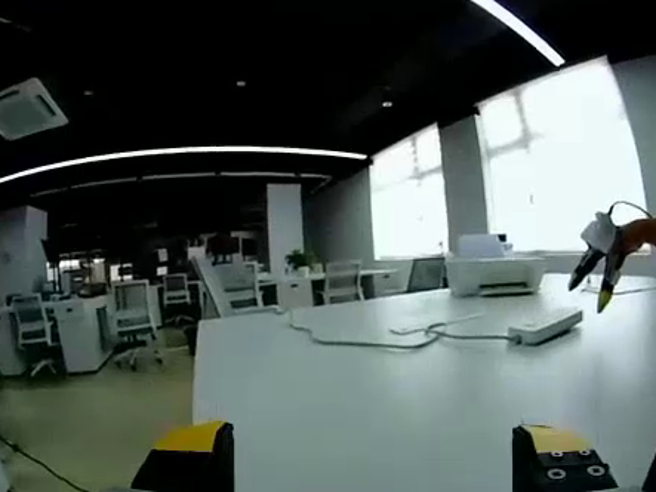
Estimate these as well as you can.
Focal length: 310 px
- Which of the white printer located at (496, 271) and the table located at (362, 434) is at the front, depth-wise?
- The table
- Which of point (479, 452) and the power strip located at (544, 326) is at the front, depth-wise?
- Point (479, 452)
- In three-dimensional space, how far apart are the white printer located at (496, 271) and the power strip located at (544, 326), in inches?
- About 29.6 in
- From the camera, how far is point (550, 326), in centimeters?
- About 47.9 cm
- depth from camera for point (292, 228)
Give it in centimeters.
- About 624.9 cm
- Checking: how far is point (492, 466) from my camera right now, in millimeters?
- About 182 mm
